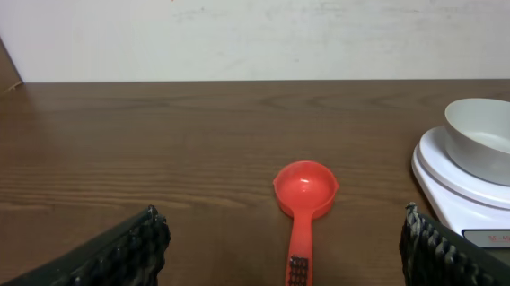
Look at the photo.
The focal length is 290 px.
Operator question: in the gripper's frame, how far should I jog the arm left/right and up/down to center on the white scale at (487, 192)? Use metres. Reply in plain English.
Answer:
The sideways and vertical offset from the gripper's axis to the white scale at (487, 192) is 0.198 m right and 0.113 m down.
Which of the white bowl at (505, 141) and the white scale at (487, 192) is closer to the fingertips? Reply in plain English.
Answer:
The hand is nearer to either the white scale at (487, 192) or the white bowl at (505, 141), and that one is the white scale.
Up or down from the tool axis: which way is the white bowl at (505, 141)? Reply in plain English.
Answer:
For pointing at the white bowl at (505, 141), the required vertical shift in the gripper's frame is down.
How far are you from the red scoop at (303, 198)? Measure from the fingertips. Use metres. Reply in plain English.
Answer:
The gap from the gripper tips to the red scoop at (303, 198) is around 0.228 m.
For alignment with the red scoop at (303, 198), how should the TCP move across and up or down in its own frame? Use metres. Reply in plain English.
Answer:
The in-plane displacement from the gripper axis to the red scoop at (303, 198) amounts to 0.019 m right and 0.140 m down.
